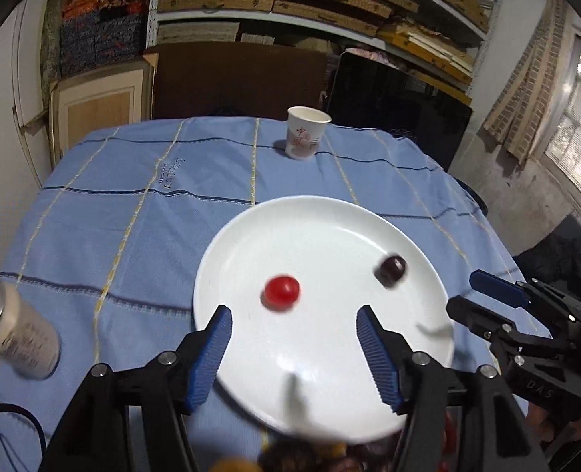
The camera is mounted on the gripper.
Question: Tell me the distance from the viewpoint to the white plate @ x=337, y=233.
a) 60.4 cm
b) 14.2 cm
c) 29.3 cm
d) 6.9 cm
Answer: c

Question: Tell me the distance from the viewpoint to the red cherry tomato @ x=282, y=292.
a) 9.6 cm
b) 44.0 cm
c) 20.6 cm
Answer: c

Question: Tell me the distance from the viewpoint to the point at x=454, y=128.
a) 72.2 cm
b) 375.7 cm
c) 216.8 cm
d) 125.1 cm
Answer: d

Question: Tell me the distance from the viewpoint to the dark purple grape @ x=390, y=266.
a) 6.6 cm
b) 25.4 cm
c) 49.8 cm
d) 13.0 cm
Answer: b

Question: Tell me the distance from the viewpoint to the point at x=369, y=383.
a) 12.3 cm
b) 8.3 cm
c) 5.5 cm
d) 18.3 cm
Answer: d

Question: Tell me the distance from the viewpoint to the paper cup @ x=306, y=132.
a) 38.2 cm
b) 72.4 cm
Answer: a

